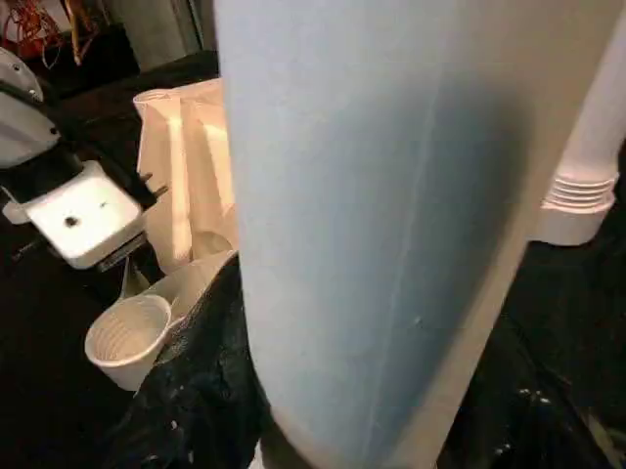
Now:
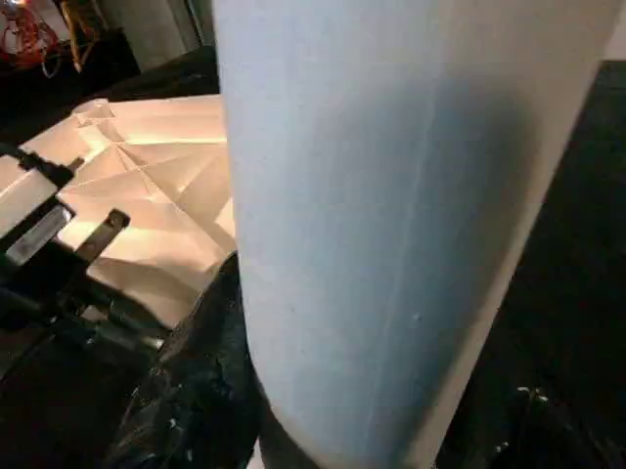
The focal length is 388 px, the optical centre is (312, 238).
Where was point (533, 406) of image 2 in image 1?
on the gripper
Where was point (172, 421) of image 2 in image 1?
on the gripper
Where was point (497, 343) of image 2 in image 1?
on the gripper
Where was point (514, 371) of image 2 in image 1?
on the gripper
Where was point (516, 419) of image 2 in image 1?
on the gripper
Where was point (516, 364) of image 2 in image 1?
on the gripper
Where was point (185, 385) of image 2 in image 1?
on the gripper
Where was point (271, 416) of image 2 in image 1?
on the gripper
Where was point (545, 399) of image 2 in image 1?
on the gripper
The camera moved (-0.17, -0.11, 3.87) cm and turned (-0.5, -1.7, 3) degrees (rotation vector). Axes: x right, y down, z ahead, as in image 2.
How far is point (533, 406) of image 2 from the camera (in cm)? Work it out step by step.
Match in image 1: it moves with the camera, so can't triangulate
Depth ≈ 6.2 cm
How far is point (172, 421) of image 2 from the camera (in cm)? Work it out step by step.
Match in image 1: it moves with the camera, so can't triangulate
Depth ≈ 5.7 cm
